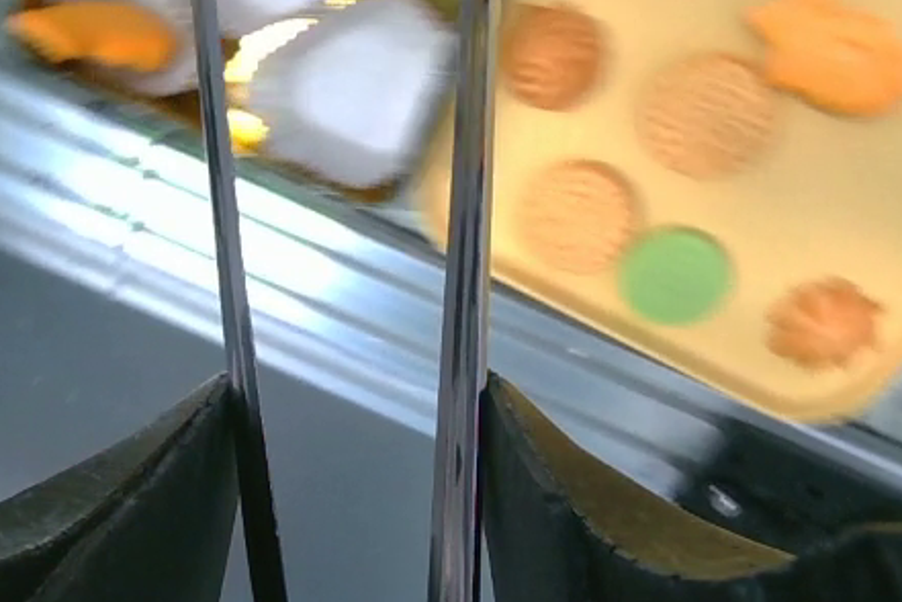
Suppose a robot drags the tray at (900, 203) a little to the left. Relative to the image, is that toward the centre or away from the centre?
toward the centre
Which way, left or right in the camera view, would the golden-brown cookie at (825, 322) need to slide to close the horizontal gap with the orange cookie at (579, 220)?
left
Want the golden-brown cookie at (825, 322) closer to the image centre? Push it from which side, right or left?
right
